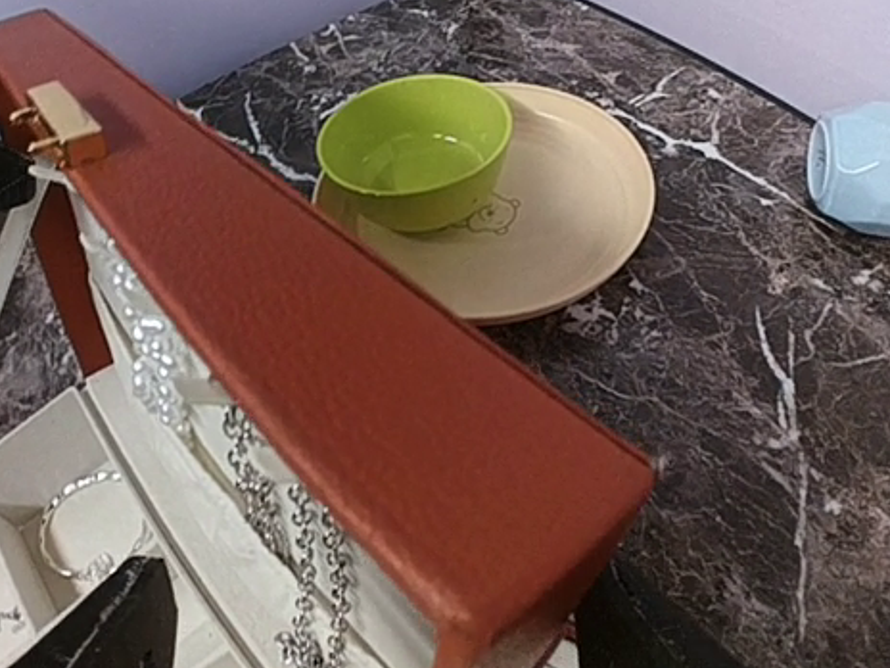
> Pushed sideways the long way to the frame's border, which border does the gold latch hit, right or left?
a. right
b. left
a
> Looking at a see-through print of this image from the printed side, is the gold latch to the left or right of the case lid?
a. left
b. right
a
> If fog creeps into the image from the bottom edge, which of the case lid or the gold latch is swallowed first?
a. the case lid
b. the gold latch
a
